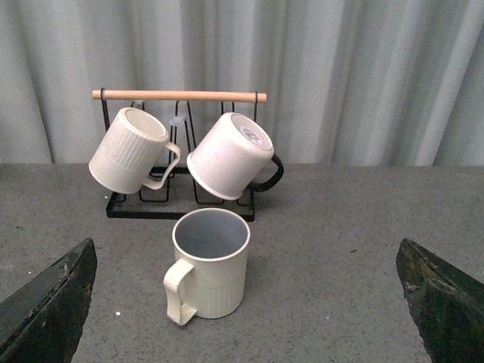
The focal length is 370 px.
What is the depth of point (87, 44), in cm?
58.4
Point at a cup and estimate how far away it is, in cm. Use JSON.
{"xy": [205, 280], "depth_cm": 36.9}
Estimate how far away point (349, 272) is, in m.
0.465
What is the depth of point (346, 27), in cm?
59.1
